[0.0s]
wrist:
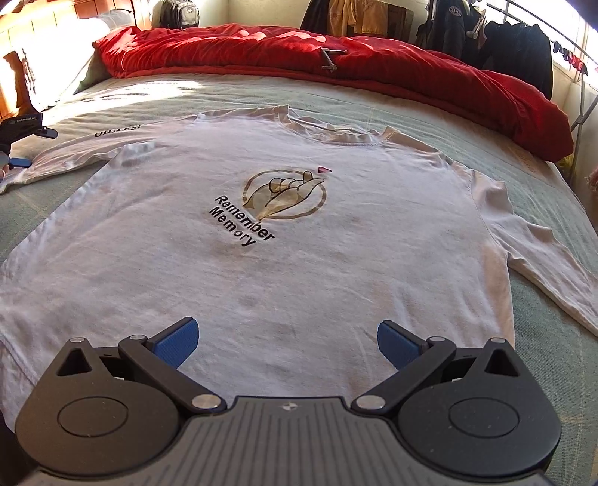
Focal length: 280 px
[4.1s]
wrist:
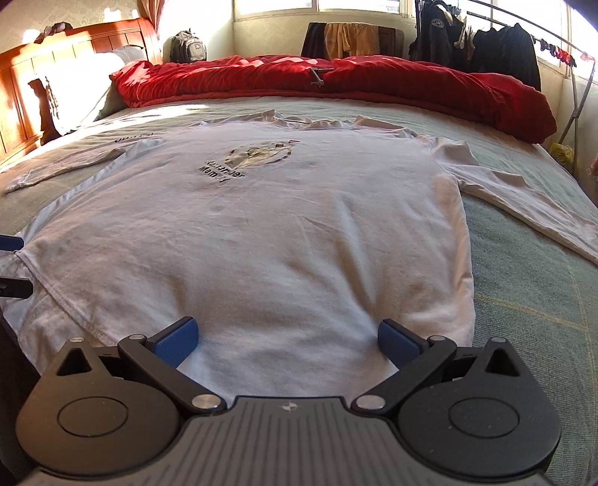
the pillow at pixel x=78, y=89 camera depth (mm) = 820
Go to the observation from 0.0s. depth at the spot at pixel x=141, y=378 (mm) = 70
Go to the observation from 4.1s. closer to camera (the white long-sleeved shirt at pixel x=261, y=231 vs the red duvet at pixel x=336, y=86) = white long-sleeved shirt
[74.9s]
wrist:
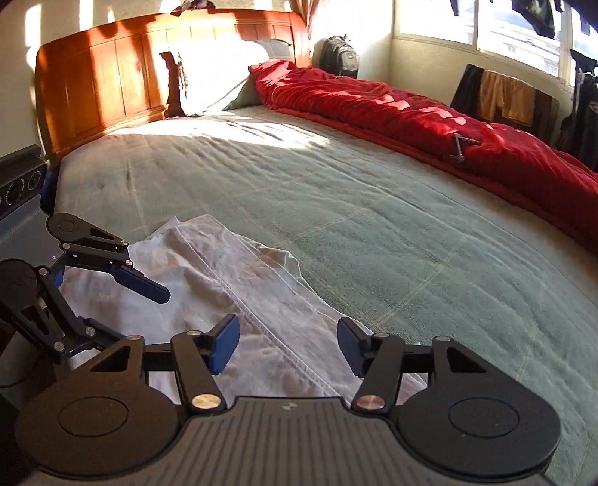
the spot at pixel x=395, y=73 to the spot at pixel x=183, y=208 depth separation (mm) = 1618
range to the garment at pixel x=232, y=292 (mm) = 281
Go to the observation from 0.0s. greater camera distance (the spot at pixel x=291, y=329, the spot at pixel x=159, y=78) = spot at pixel x=159, y=78
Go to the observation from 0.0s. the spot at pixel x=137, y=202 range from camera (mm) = 247
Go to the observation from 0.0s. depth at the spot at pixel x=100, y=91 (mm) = 661
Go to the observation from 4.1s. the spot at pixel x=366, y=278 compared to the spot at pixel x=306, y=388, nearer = spot at pixel x=306, y=388
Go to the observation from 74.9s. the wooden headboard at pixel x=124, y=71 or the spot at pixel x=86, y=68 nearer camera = spot at pixel x=86, y=68
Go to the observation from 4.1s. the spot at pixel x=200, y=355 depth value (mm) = 132
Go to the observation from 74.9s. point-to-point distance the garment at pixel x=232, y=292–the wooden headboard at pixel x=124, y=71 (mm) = 1231
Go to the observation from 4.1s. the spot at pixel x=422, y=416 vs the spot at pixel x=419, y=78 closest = spot at pixel x=422, y=416
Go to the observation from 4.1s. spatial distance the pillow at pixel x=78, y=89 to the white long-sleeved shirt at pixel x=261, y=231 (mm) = 1351
